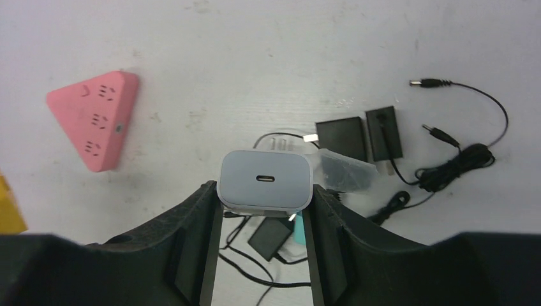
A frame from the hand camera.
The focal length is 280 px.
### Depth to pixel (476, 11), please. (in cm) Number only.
24.9

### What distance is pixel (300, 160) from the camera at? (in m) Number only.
0.121

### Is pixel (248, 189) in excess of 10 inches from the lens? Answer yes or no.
no

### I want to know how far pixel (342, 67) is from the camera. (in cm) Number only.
29.4

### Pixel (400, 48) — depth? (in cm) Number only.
27.3

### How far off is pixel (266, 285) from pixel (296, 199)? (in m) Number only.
0.266

